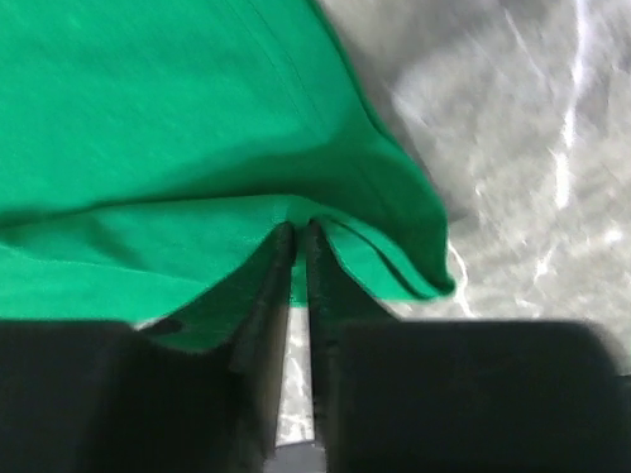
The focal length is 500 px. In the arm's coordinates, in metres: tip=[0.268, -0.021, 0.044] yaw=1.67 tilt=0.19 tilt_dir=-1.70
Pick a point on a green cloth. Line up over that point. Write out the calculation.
Green cloth: at (130, 87)
Spot straight below the gripper: (318, 158)
Offset right in the image ~ -0.062 m
Offset up in the image ~ 0.021 m
Image right, in the arm's axes = (cos(yaw), sin(yaw)) = (cos(1.67), sin(1.67)) = (-0.099, 0.995)
Image up, in the arm's axes = (-sin(yaw), cos(yaw)) = (-0.995, -0.099)
Move = offset right * image right + offset up * image up = -0.062 * (-0.099, 0.995) + 0.021 * (-0.995, -0.099) = (-0.015, -0.064) m
Goal = tip + move = (0.268, -0.021) + (-0.015, -0.064) = (0.253, -0.085) m
Length of the move = sqrt((-0.015)**2 + (-0.064)**2) = 0.066 m
Lined up before moving (within 0.02 m)? 0.066 >= 0.02, so no
